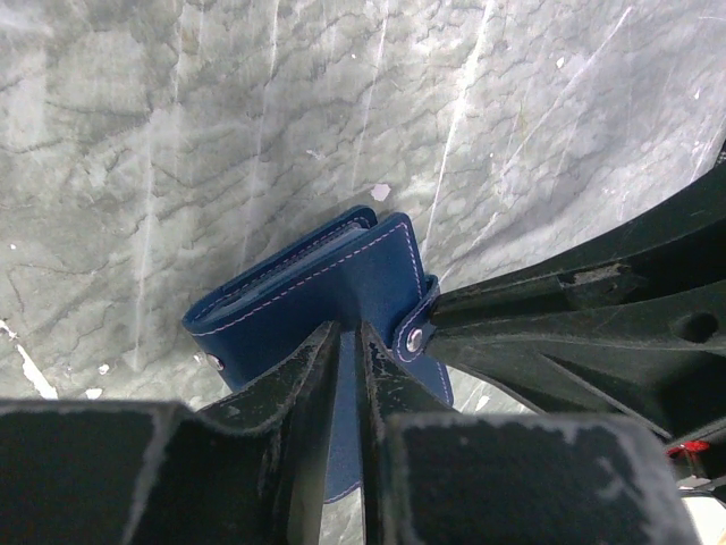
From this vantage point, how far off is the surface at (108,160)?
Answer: about 10.9 centimetres
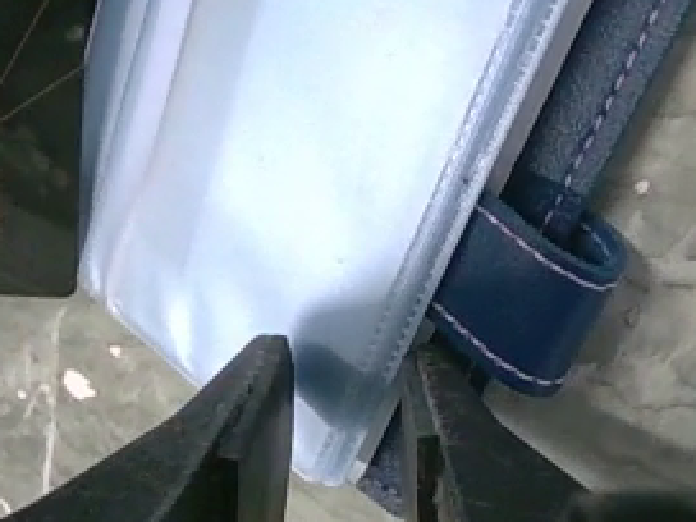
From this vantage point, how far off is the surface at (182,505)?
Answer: about 8.7 centimetres
